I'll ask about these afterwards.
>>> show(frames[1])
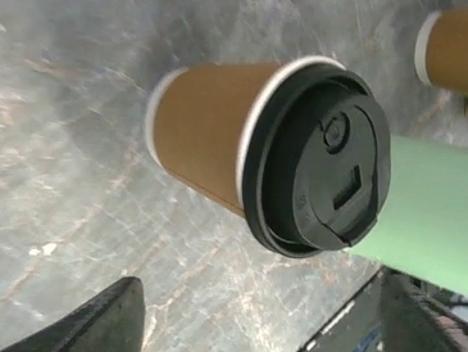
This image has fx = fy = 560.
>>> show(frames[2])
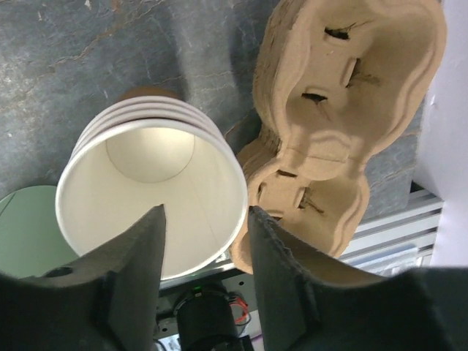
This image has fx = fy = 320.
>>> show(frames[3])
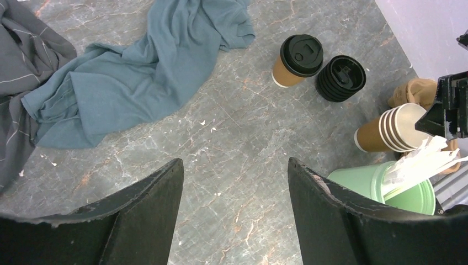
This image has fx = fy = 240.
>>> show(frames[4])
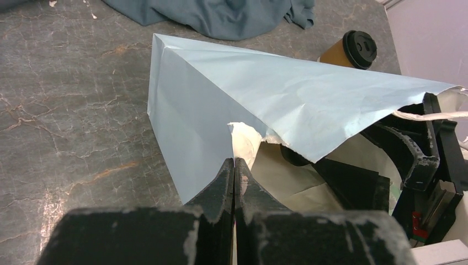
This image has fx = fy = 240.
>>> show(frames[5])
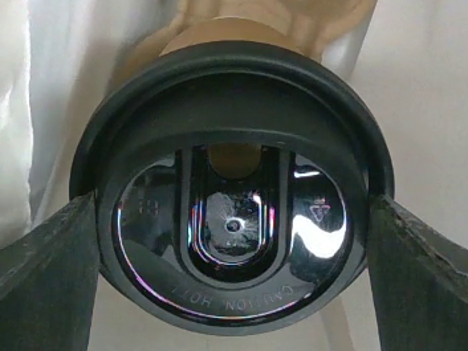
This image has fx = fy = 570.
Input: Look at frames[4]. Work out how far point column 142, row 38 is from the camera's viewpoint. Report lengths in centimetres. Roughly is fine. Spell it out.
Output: Thirty-seven centimetres.
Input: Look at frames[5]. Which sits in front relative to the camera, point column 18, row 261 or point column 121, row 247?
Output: Point column 18, row 261.
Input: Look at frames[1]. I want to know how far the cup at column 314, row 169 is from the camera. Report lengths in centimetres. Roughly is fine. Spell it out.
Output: Twenty-three centimetres.
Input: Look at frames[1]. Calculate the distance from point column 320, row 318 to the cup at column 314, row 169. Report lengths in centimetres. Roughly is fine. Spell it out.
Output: Twenty-seven centimetres.
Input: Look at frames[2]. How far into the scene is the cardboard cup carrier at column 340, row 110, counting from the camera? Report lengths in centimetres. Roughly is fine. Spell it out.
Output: Twenty-five centimetres.
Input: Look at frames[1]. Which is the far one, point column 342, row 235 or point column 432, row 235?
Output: Point column 432, row 235.
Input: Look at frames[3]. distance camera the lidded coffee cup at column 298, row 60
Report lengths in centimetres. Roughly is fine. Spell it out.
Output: Forty-five centimetres.
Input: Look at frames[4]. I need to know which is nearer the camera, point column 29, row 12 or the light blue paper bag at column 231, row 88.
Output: The light blue paper bag at column 231, row 88.
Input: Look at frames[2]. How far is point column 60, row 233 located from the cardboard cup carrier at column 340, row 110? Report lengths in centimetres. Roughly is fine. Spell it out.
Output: Twenty-two centimetres.
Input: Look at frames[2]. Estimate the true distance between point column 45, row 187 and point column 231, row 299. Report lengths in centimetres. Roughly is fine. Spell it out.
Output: Twenty-four centimetres.
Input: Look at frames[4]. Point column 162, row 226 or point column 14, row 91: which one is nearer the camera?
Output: Point column 162, row 226.
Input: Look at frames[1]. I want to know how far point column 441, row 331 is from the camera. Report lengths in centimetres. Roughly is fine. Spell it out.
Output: Ten centimetres.
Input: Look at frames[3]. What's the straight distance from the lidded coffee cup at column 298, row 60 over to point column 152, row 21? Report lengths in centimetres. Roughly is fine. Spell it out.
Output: Twenty-nine centimetres.
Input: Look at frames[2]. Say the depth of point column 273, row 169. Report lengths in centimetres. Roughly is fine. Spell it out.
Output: Twenty-two centimetres.
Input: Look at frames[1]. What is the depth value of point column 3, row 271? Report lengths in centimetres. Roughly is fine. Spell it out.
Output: Twenty-seven centimetres.
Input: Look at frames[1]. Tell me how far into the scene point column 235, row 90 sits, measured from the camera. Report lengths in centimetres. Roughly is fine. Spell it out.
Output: Twenty-four centimetres.
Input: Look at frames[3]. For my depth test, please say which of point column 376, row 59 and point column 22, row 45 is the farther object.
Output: Point column 376, row 59.
